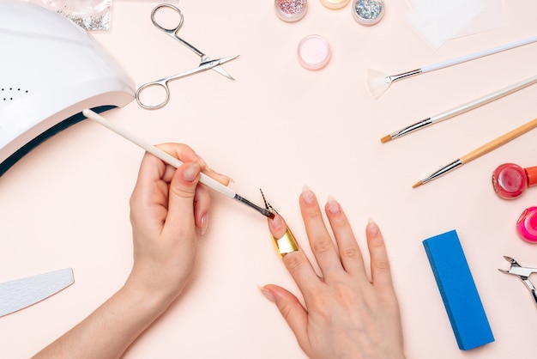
**Question:** Can you tell how far the fine detail nail brush at [173, 161] is from the camera?
**Answer:** About 50.9 centimetres

**Question:** I'd like the distance from the camera to the cuticle scissors at [174, 77].
**Answer:** About 57.2 centimetres

**Question:** Would you say the blue buffer block at [458, 290] lies more than 39 centimetres from where the camera is?
**Answer:** Yep

